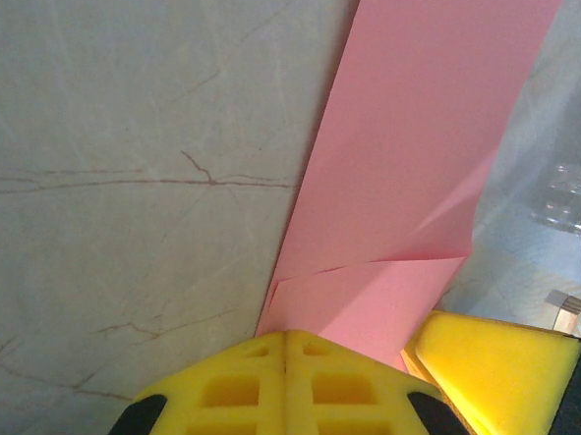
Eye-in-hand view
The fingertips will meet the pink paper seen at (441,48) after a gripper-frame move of 1.6 inches right, 2.6 inches up and 1.5 inches forward.
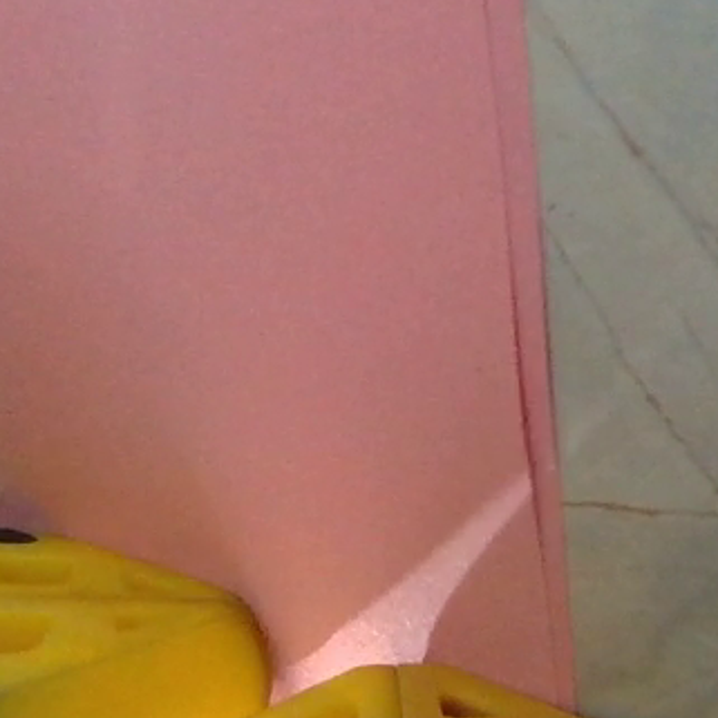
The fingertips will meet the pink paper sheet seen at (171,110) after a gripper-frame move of 0.8 inches left, 2.4 inches up and 0.4 inches forward.
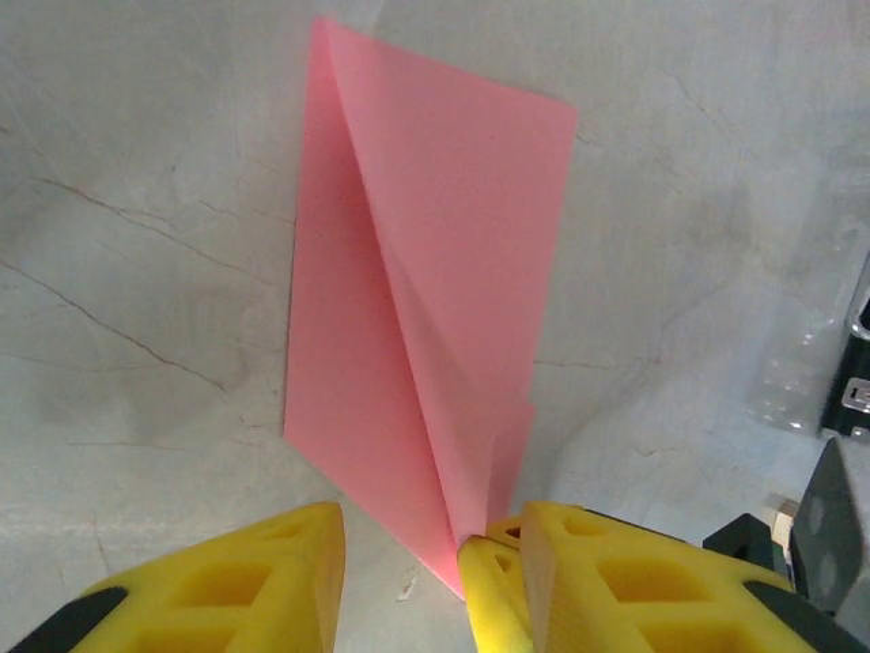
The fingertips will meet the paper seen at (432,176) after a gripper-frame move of 0.0 inches right, 1.8 inches up and 3.3 inches forward.
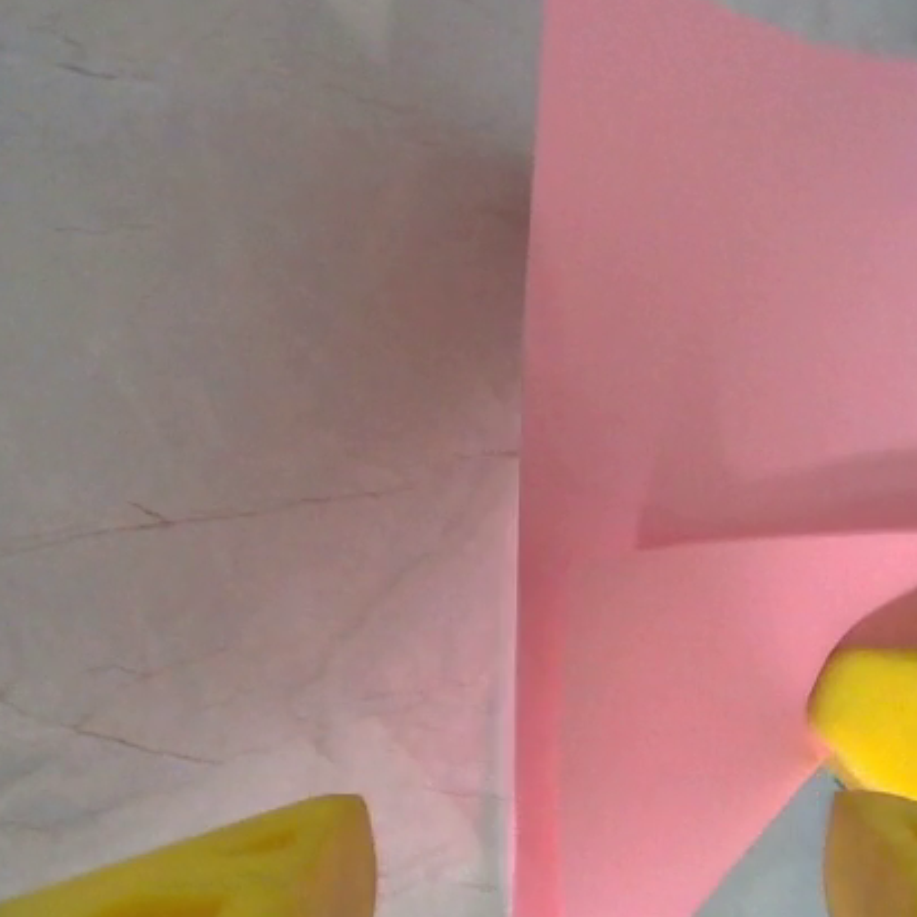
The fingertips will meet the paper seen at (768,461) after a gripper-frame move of 1.2 inches right, 0.5 inches up and 3.0 inches forward.
